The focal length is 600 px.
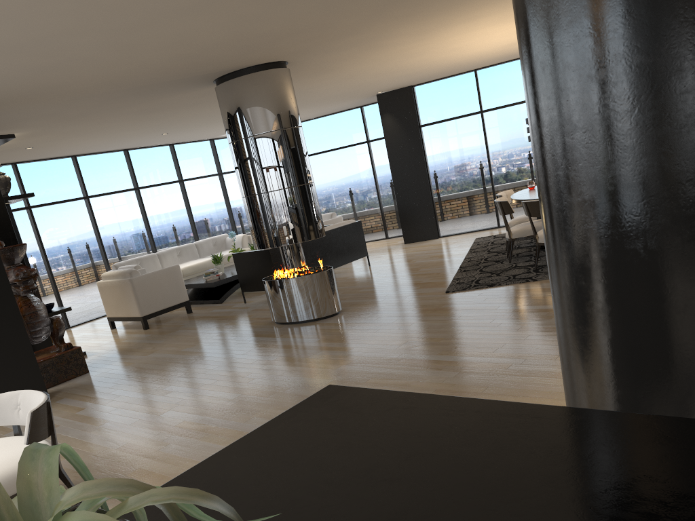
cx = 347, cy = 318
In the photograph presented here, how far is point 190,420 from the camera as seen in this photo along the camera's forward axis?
445cm

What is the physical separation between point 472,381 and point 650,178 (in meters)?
2.49

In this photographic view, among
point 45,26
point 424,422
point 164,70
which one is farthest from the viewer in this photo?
point 164,70

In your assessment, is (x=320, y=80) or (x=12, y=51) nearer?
(x=12, y=51)

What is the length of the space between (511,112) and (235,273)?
17.8 ft

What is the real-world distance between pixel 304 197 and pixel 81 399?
300cm

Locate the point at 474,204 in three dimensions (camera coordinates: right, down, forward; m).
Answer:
(2.30, -2.05, 10.84)

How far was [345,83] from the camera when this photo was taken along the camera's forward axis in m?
8.56

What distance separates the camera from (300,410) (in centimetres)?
121

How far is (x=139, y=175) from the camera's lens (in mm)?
11003

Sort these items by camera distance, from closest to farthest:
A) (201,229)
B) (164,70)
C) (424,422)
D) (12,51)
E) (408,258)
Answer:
(424,422) → (12,51) → (164,70) → (408,258) → (201,229)

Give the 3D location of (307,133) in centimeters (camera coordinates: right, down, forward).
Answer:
(-84, -388, 1262)

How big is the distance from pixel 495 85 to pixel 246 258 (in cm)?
531

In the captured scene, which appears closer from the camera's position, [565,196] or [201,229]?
[565,196]

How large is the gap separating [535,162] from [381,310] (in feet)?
15.3

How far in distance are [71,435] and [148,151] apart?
776 cm

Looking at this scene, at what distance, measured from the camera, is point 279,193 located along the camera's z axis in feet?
20.9

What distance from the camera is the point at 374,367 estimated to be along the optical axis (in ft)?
15.5

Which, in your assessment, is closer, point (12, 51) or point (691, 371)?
point (691, 371)

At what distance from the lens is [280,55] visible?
5889 mm

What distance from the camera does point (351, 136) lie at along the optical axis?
1235 centimetres

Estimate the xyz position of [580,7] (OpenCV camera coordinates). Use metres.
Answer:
(0.63, -0.84, 1.62)

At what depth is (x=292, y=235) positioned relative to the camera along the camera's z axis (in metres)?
6.46
